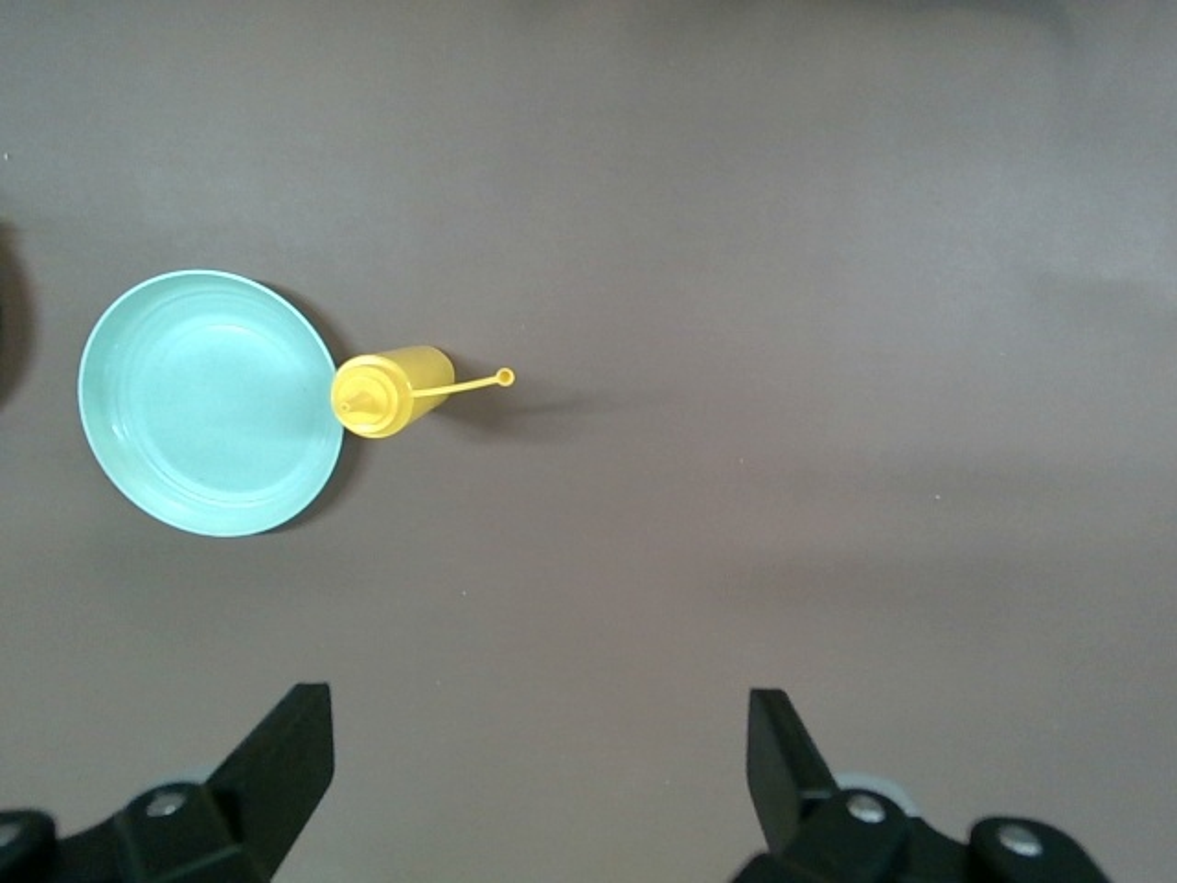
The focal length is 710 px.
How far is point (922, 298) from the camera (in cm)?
52.6
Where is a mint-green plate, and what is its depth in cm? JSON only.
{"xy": [210, 424], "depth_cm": 54.5}
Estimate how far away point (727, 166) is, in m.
0.511
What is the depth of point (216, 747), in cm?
60.5
